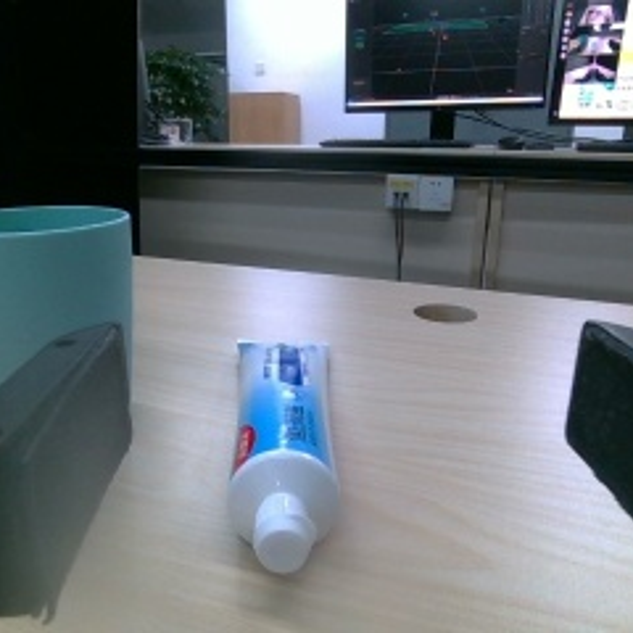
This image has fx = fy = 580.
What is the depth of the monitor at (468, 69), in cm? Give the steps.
True size: about 57.9 cm
Edge pixels: (346, 69), (547, 69)
Apparent size = 547 - 346 = 201 px
Depth = focal length * true size / apparent size = 580 * 57.9 / 201 = 167.1 cm
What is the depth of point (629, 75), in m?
1.463
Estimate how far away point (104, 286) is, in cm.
23.5
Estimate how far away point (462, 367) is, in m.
0.346
